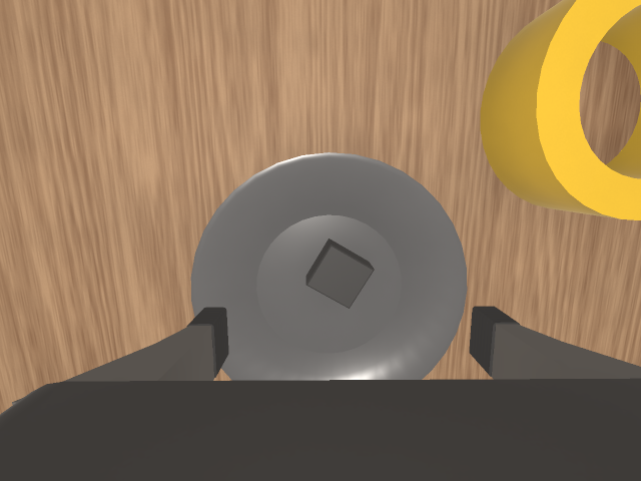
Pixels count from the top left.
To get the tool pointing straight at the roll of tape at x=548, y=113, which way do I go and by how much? right by 0.090 m / up by 0.082 m
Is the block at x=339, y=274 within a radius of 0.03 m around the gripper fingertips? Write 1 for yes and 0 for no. 0
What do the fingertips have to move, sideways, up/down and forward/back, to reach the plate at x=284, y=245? left by 0.031 m / up by 0.016 m / forward by 0.084 m
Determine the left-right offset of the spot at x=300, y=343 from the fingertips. left by 0.022 m
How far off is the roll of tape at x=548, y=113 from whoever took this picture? approximately 0.145 m
